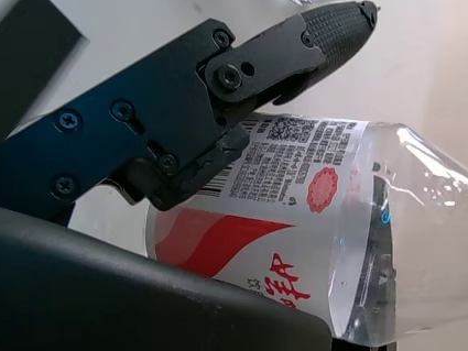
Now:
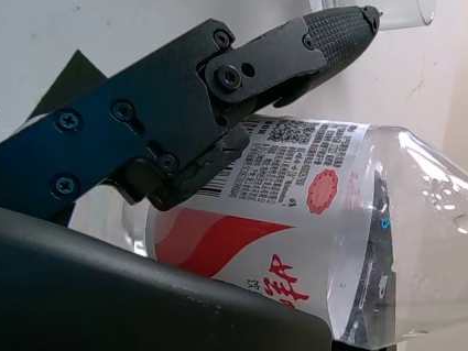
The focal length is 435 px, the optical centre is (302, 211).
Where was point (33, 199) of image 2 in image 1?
on the gripper
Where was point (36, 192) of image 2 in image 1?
on the gripper
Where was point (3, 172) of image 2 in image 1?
on the gripper
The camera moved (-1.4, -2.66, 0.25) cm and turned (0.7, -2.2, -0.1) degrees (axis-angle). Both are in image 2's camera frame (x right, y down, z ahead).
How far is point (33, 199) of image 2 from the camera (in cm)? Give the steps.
Match in image 1: it moves with the camera, so can't triangulate
Estimated depth: about 6.6 cm
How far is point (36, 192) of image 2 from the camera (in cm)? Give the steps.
Match in image 1: it moves with the camera, so can't triangulate
Estimated depth: about 6.6 cm
